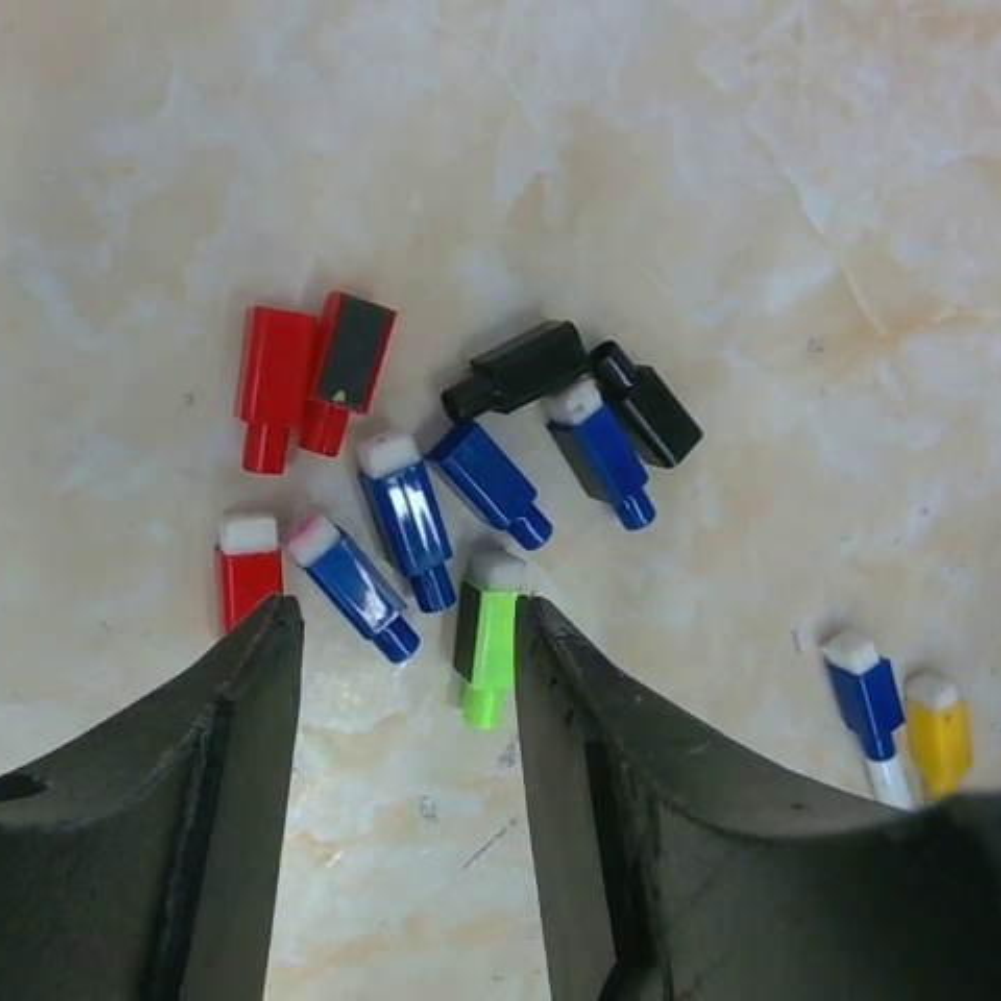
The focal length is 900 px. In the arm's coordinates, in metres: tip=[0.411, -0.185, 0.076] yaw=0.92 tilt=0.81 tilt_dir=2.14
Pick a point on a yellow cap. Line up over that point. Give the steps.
Yellow cap: pixel (939, 735)
Going straight down, the gripper lands at: (334, 569)
Error right in the image ≈ 0.186 m
Error up in the image ≈ -0.063 m
Image right, in the arm's axes = (cos(yaw), sin(yaw)) = (cos(0.92), sin(0.92)) = (0.606, 0.796)
Image up, in the arm's axes = (-sin(yaw), cos(yaw)) = (-0.796, 0.606)
Move = error right × image right + error up × image up = 0.186 × (0.606, 0.796) + (-0.063) × (-0.796, 0.606) = (0.163, 0.110) m
Target = tip + move = (0.411, -0.185) + (0.163, 0.110) = (0.574, -0.075) m
Length of the move = √(0.163² + 0.110²) = 0.197 m
Lined up already (within 0.02 m)? 0.197 ≥ 0.02, so no
